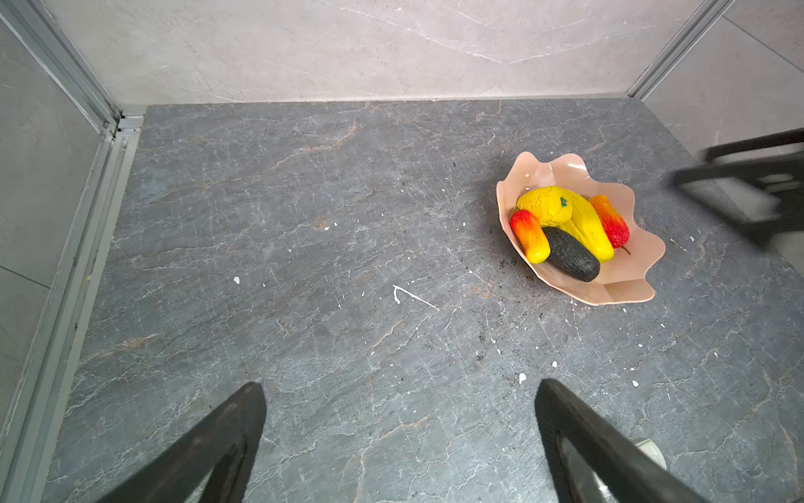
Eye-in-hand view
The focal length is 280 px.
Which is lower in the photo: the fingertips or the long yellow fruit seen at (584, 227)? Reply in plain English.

In the photo, the fingertips appear lower than the long yellow fruit seen at (584, 227).

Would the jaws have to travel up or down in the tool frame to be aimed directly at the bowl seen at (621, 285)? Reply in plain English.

In the gripper's own frame, the vertical direction toward the bowl seen at (621, 285) is down.

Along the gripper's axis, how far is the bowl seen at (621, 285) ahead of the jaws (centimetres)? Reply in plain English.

Only counting the approach direction, the bowl is forward of the fingertip plane by 25.7 cm.

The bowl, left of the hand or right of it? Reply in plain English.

Aligning the TCP with the bowl requires a shift to the right.

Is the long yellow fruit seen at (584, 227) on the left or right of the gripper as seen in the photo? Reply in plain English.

The long yellow fruit seen at (584, 227) lies to the gripper's right.

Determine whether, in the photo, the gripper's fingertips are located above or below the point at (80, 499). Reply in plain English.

The gripper's fingertips appear above the point at (80, 499) in the photo.

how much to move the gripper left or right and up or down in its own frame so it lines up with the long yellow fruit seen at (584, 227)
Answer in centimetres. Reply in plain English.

Aligning the claw with the long yellow fruit seen at (584, 227) in the gripper's frame takes 27.5 cm to the right and 8.0 cm down.

